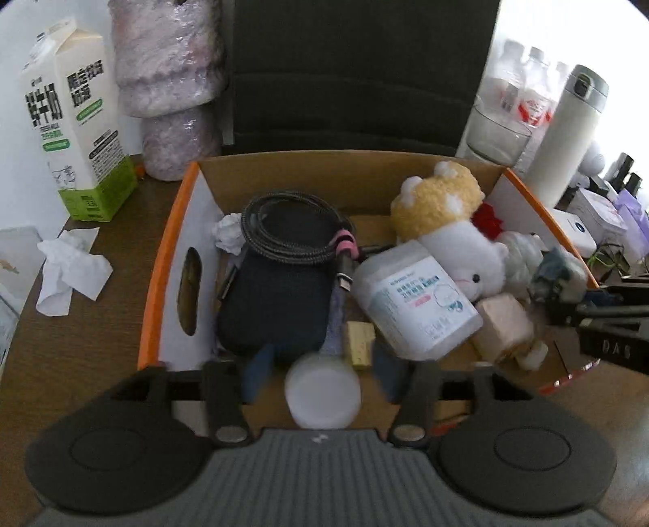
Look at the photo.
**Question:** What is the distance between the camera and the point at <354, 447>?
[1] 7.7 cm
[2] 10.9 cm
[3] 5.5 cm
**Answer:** [3] 5.5 cm

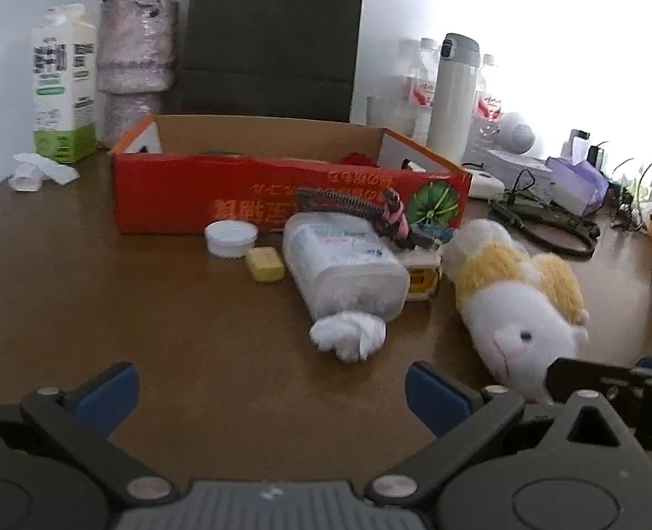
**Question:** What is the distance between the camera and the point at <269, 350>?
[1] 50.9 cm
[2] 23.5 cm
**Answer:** [2] 23.5 cm

